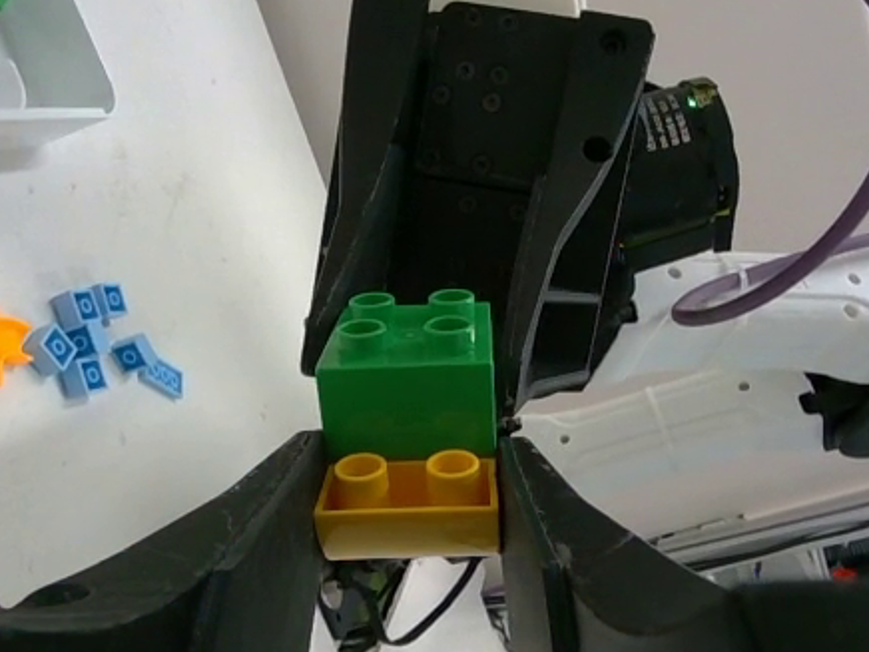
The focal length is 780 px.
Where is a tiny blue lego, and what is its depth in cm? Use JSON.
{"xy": [48, 343], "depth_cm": 33.0}
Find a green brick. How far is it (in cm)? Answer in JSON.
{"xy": [403, 371], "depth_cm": 14.1}
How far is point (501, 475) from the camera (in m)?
0.13
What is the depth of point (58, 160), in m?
0.39
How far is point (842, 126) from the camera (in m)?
0.75
